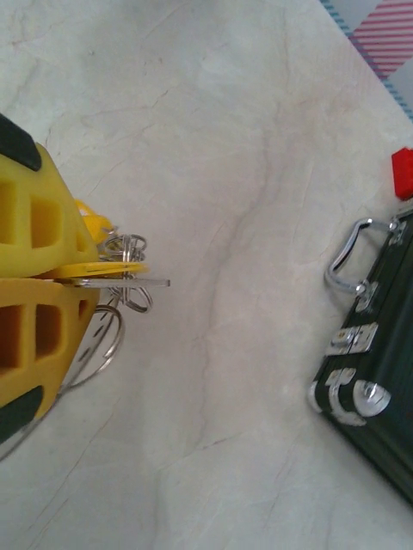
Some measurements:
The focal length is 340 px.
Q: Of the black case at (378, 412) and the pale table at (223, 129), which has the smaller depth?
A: the black case
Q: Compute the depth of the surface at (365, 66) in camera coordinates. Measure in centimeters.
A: 47.2 cm
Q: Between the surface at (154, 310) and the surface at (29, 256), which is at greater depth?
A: the surface at (154, 310)
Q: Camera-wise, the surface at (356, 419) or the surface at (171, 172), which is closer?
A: the surface at (356, 419)
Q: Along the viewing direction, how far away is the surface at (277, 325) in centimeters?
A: 27.0 cm
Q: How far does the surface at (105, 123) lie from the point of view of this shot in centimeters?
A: 25.2 cm
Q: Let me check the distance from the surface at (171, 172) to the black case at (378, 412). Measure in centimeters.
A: 22.2 cm
